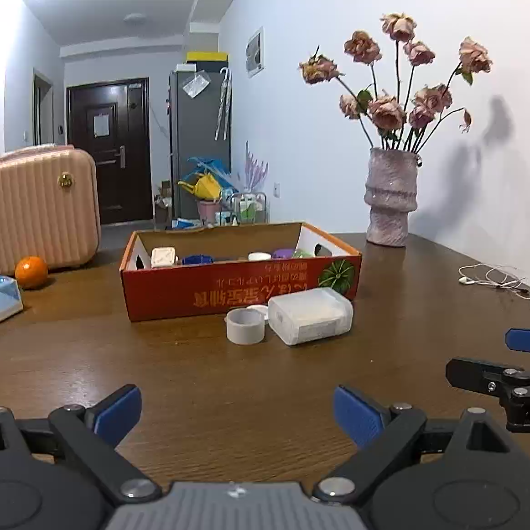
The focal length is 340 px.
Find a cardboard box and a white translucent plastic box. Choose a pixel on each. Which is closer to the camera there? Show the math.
Cardboard box: pixel (180, 291), depth ≈ 42.5 cm
White translucent plastic box: pixel (314, 314), depth ≈ 37.6 cm
Depths: 37.6 < 42.5
Closer: white translucent plastic box
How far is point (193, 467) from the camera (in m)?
0.23
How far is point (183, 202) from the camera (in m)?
3.17
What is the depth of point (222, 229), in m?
0.63
